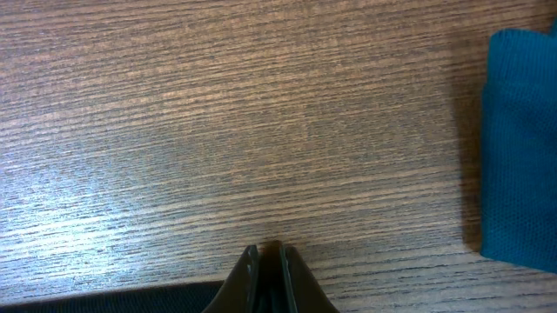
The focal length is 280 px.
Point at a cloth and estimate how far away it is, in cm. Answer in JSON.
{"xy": [519, 96], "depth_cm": 9.4}
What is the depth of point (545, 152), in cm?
9.3
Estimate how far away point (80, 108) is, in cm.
11.3
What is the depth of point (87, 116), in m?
0.112
